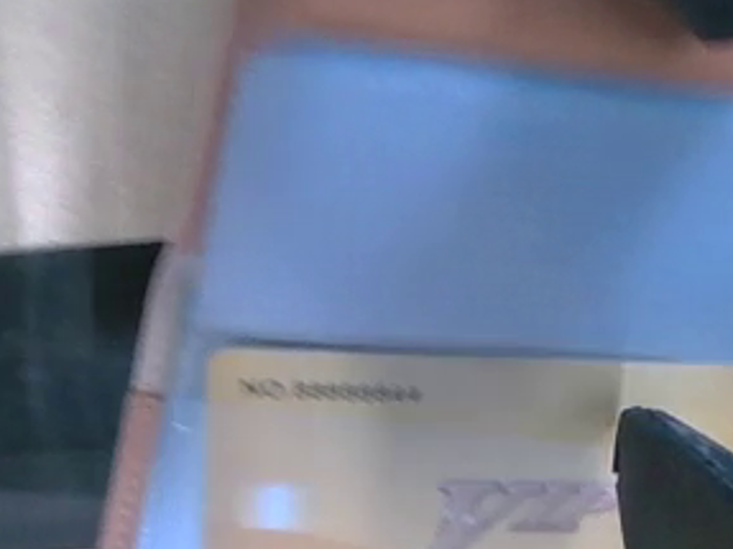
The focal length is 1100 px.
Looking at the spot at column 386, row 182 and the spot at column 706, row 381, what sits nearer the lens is the spot at column 386, row 182.
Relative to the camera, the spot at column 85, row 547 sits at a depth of 18.4 centimeters.
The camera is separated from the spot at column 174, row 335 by 16.2 centimeters.
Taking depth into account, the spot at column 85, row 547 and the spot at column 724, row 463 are 11.1 centimeters apart.
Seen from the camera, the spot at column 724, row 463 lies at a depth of 11.8 centimeters.
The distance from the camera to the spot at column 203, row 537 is 16.8 centimeters.
